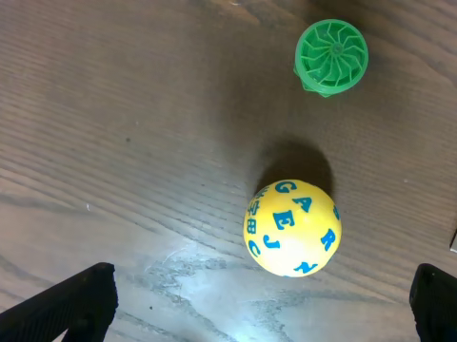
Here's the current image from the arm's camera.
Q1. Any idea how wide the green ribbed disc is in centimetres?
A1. 5.1 centimetres

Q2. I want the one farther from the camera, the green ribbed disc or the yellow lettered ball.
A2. The green ribbed disc

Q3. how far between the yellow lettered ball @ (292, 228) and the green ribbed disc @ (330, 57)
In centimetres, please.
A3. 12.3 centimetres

